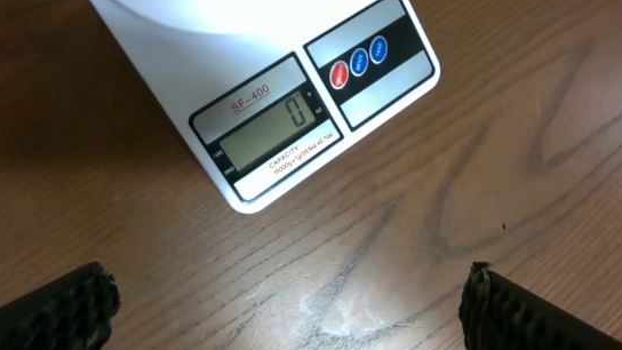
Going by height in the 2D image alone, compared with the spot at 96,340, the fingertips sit higher.
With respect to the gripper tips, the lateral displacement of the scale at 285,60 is 3 mm to the left.
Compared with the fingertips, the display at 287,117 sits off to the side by 2 mm to the left.
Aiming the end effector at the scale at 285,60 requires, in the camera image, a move up.
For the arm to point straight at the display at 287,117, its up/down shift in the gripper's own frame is 4 mm up.
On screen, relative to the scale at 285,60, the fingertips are lower.
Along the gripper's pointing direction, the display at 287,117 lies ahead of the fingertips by 120 mm.
